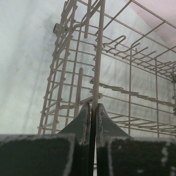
How far off is the rack at (144, 70) from whoever took this picture?
(A) 522 mm (B) 349 mm
A

Should the jaws be shifted right to match up with the rack at (144, 70)?
(A) Yes (B) No
A

